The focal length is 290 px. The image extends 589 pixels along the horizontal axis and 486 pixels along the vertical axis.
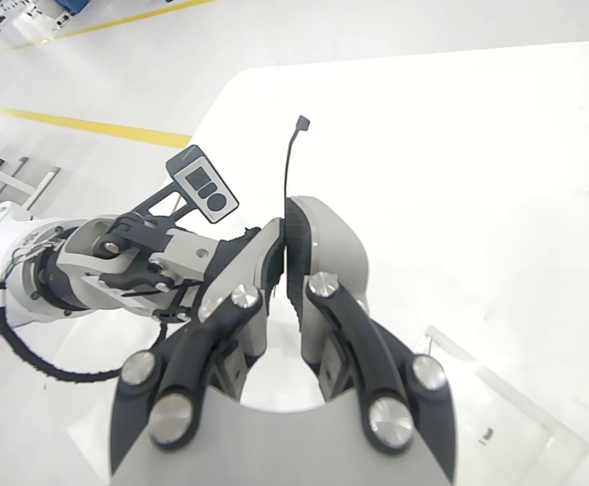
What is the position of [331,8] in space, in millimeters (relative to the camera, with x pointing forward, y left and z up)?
(1618, -222, 1432)

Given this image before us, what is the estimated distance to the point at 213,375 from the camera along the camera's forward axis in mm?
73

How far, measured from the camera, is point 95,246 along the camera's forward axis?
15.9 cm

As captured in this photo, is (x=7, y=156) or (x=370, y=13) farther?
(x=7, y=156)

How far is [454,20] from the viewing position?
1.240 metres

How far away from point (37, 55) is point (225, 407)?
573.9 cm

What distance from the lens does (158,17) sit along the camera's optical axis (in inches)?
104.54

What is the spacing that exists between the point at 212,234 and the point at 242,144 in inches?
6.17

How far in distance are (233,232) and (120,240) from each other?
222 mm

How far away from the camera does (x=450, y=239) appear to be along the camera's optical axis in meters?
0.275

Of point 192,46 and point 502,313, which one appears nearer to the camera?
point 502,313

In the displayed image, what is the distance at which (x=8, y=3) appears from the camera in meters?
3.813

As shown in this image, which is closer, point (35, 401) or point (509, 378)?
point (509, 378)

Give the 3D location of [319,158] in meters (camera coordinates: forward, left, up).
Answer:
(0.374, -0.031, 0.114)

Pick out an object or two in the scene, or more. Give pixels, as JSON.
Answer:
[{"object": "black zip tie", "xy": [287, 166]}]

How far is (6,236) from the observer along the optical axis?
0.215m

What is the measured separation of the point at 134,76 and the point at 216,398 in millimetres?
3042

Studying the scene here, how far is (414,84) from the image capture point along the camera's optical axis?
0.363 metres
